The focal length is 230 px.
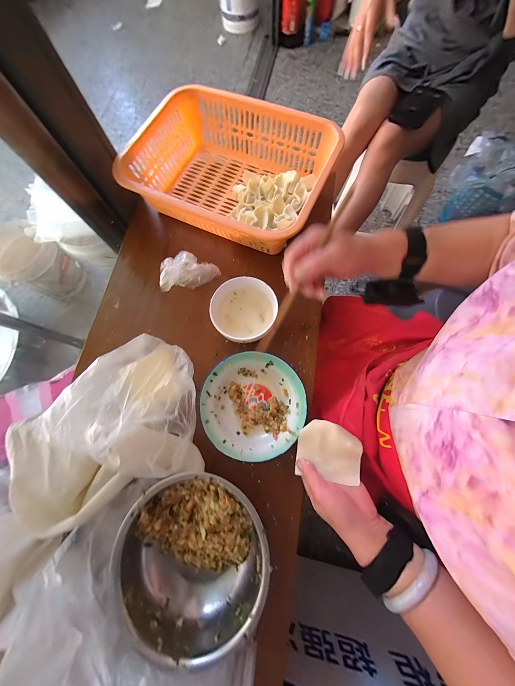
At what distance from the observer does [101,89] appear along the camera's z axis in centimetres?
157.7

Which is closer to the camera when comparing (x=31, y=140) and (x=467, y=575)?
(x=467, y=575)

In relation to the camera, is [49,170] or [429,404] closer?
[429,404]

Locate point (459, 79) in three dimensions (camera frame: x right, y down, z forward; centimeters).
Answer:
(52.5, -68.4, 59.2)

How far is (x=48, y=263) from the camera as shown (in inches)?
38.30

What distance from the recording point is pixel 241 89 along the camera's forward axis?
4.891 feet

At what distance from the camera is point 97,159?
17.15 inches

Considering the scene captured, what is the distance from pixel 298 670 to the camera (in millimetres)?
410

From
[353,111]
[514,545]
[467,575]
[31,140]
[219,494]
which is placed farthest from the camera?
[353,111]

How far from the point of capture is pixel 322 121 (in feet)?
1.41

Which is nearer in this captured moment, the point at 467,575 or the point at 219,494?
the point at 467,575

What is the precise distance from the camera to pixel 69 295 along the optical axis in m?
1.19

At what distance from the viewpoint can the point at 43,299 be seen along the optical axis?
3.835 ft

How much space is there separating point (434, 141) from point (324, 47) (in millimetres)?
1725

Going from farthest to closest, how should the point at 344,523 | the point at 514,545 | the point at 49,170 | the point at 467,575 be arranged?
the point at 49,170
the point at 344,523
the point at 467,575
the point at 514,545

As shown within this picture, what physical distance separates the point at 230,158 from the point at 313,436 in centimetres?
64.3

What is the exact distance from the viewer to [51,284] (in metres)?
1.07

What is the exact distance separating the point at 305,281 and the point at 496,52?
2.825 ft

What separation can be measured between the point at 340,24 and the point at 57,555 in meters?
2.83

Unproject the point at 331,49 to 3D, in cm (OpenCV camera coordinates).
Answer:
(49.9, -199.2, 154.6)

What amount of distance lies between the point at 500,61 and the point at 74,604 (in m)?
1.32

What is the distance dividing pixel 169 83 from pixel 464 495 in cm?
234.3

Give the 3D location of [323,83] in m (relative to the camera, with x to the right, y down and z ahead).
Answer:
(0.435, -1.718, 1.508)
